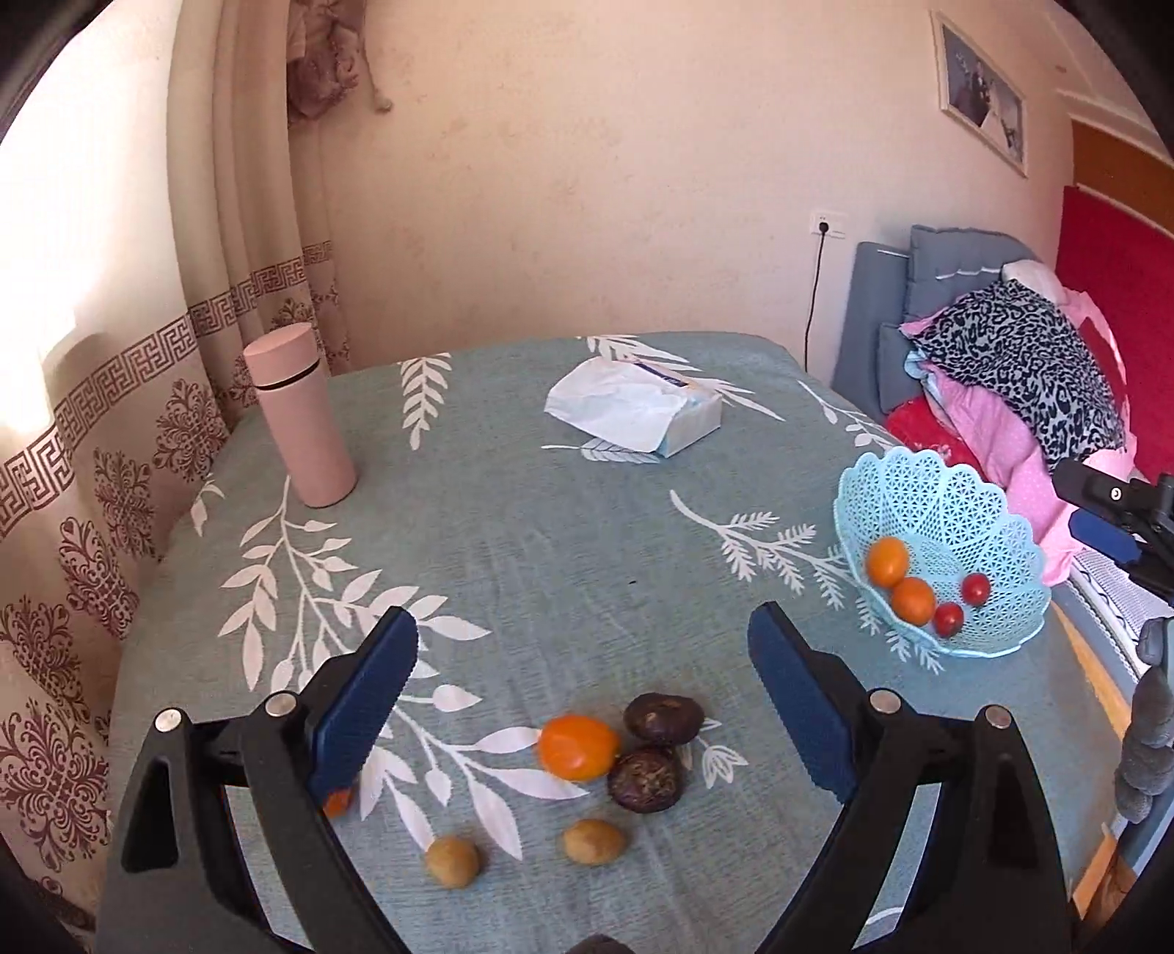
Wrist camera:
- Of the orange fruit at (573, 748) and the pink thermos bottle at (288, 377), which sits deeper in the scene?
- The pink thermos bottle.
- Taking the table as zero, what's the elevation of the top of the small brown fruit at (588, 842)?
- About 0.023 metres.
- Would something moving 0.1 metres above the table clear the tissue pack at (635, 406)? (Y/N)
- Y.
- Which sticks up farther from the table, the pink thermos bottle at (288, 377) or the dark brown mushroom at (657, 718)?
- The pink thermos bottle.
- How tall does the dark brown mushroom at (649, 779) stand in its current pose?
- About 0.022 metres.
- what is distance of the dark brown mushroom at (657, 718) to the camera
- About 0.205 metres.
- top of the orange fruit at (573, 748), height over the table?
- About 0.030 metres.
